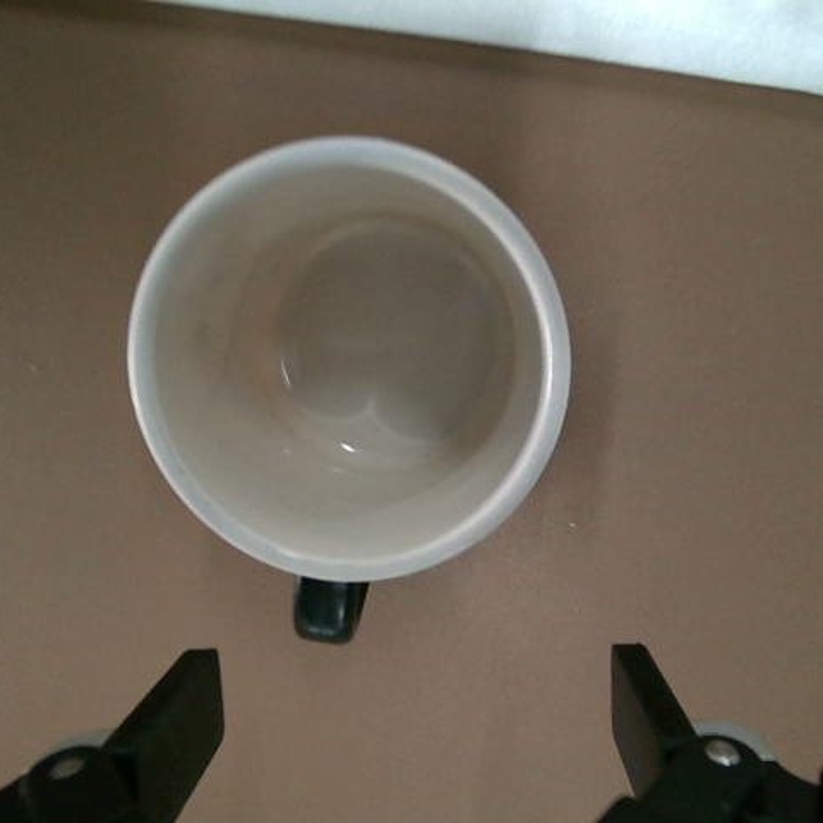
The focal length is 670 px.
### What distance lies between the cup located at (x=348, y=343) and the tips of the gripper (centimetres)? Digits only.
10.6

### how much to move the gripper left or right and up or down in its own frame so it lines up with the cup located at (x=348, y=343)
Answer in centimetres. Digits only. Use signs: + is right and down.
(-2.7, -7.6)

